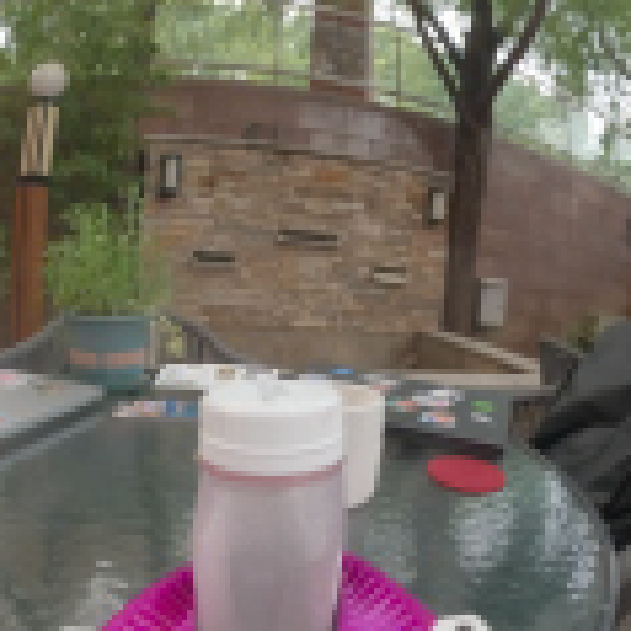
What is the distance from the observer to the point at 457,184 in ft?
13.093

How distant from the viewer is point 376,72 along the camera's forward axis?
3.861 meters

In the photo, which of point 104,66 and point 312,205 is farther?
point 312,205

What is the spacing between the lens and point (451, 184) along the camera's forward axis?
4.054 meters

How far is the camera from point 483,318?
14.081 ft

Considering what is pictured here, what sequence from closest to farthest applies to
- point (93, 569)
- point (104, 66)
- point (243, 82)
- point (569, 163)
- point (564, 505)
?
point (93, 569) → point (564, 505) → point (104, 66) → point (243, 82) → point (569, 163)

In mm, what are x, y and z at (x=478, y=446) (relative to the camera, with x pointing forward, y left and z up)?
(527, -201, -153)

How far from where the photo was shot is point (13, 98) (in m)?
2.383

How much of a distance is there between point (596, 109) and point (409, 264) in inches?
130.90

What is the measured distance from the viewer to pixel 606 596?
0.248m

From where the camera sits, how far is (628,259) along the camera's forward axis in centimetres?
482.3

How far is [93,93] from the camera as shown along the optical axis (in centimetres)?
256.0

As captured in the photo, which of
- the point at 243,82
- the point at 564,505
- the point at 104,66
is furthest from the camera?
the point at 243,82

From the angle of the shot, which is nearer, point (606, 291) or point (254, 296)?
point (254, 296)

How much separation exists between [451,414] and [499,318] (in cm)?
406.9

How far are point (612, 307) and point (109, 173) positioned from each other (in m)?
5.401

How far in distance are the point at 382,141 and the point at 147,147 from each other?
197.3cm

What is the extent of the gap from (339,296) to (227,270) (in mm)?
956

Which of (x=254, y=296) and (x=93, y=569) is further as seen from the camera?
(x=254, y=296)

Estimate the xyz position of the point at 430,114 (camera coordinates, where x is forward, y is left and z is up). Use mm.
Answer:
(3996, -1095, 1889)

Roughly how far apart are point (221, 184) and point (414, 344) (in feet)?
7.084

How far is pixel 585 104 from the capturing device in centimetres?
432.3

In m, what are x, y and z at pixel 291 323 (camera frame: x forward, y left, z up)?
(3.836, 0.195, -0.062)
